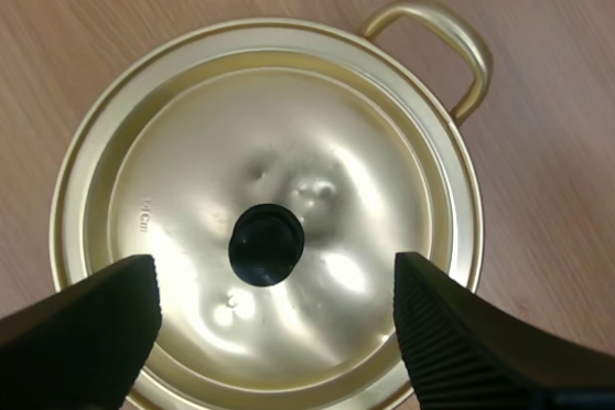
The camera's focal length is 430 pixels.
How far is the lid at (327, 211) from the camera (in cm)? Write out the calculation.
Real span ≈ 16.9 cm
Edge pixels: (53, 211), (481, 211)
Apparent span = 481 − 53 = 428 px
Depth = focal length × real span ÷ apparent span = 430 × 16.9 ÷ 428 = 17.0 cm
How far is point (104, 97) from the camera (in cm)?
16.5
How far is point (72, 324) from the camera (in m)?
0.080
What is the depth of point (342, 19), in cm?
23.8
